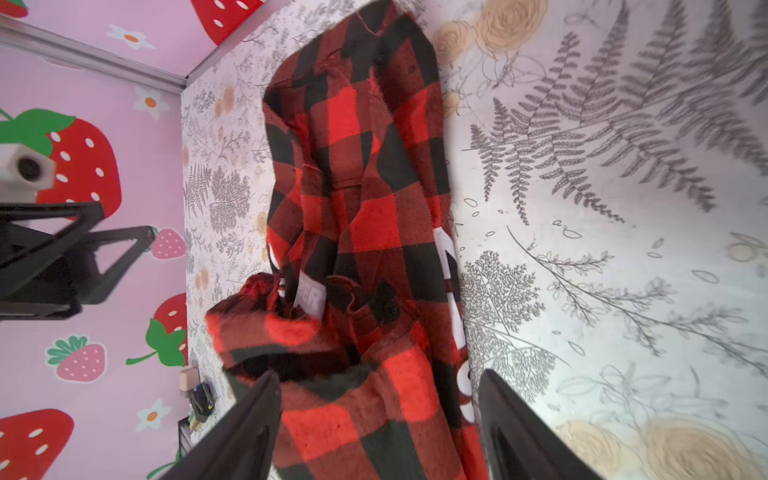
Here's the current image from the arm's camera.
Check whether the cloth seen at [350, 322] sits less than 200 mm away from the jaw tips.
yes
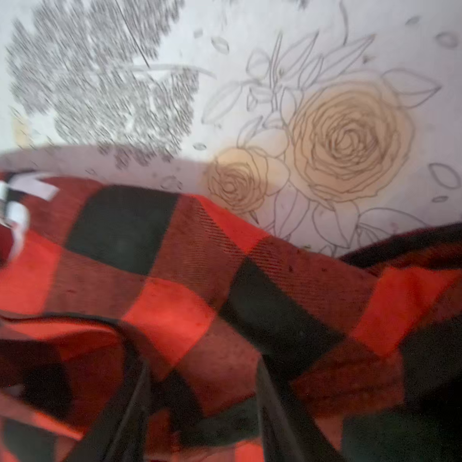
Check whether the cloth seen at [11, 281] sits less than 100 mm away from the jaw tips.
yes
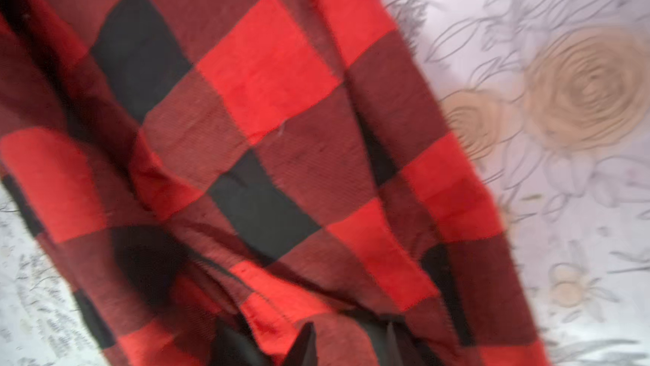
Check whether the cloth seen at [244, 186] sits less than 50 mm away from the jaw tips.
no
